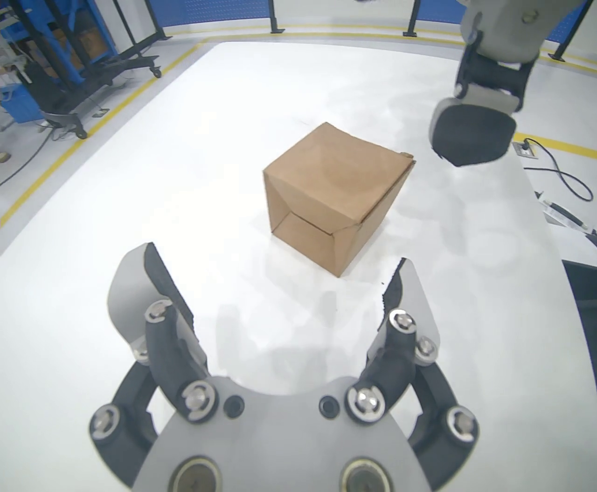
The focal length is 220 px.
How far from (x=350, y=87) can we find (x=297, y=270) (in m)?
0.37

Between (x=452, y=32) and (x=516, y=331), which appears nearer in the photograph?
(x=516, y=331)

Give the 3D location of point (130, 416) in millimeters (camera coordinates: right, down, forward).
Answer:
(-49, 52, 66)

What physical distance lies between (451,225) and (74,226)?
41.7 centimetres

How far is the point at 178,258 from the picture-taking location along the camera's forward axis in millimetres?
216

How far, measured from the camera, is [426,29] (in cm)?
208.9

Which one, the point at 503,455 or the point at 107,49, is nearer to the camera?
the point at 503,455

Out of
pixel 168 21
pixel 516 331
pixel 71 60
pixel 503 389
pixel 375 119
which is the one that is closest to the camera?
pixel 503 389

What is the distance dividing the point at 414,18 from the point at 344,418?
3.31 metres

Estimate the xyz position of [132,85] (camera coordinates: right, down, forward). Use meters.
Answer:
(-1.453, -1.571, 1.993)

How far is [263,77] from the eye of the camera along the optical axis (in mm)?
421

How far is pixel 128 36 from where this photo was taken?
2.25m

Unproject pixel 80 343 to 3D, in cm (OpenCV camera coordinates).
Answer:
(-17.1, 7.8, 17.6)

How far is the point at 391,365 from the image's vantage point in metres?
0.07

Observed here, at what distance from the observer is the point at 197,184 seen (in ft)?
0.89

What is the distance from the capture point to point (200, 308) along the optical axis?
18.9cm

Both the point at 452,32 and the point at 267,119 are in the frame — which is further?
the point at 452,32

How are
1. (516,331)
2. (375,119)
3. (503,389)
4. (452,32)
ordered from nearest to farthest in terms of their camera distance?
(503,389) < (516,331) < (375,119) < (452,32)

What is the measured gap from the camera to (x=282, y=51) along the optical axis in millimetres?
493

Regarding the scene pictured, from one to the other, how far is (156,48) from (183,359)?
387.8 cm

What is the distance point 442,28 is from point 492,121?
10.613 feet

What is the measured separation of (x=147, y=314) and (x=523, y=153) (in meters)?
1.82

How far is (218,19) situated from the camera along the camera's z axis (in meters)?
2.48
